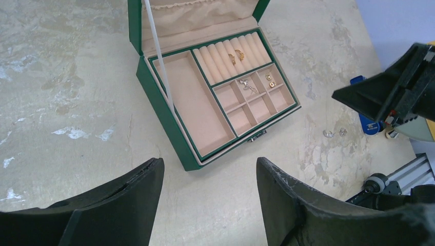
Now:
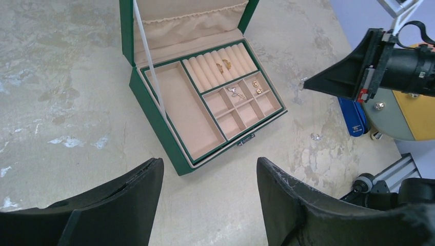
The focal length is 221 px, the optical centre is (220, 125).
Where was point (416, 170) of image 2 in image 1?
[430, 171]
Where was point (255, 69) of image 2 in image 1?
[269, 61]
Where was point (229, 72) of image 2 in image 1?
[242, 63]
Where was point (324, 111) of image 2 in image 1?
[339, 107]
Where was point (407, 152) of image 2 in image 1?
[422, 152]
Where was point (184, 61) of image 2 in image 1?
[194, 50]
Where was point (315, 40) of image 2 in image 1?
[333, 30]
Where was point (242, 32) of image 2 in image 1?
[257, 20]
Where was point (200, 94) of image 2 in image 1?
[211, 87]
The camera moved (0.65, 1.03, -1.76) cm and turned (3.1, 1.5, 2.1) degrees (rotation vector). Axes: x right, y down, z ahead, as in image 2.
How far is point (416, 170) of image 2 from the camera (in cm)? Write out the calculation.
Same point in image 1: (430, 171)
Lens distortion: small
Corrected for the turn = (430, 171) rotated by (-3.1, -1.5, -2.1) degrees = (423, 175)
Disparity in x = 423 - 416 = 7 px, too small to triangulate
Depth ≈ 67.1 cm
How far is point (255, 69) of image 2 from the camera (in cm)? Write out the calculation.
Same point in image 1: (269, 61)
Lens distortion: small
Corrected for the turn = (269, 61) rotated by (-3.1, -1.5, -2.1) degrees = (260, 72)
Disparity in x = 260 - 255 = 5 px, too small to triangulate
Depth ≈ 42.0 cm
